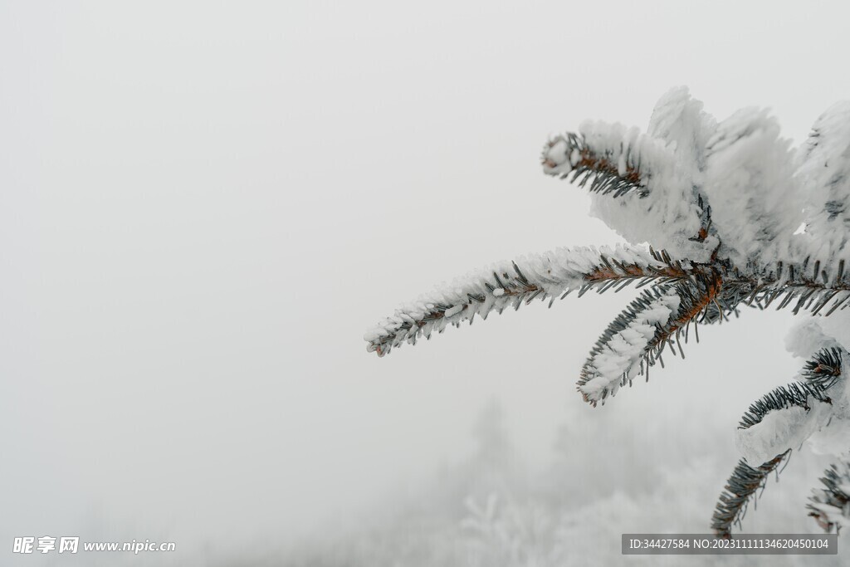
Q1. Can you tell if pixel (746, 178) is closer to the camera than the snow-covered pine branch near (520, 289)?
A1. yes

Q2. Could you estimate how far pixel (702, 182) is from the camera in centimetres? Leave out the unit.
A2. 27.1

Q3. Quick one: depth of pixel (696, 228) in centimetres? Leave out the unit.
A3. 27.8

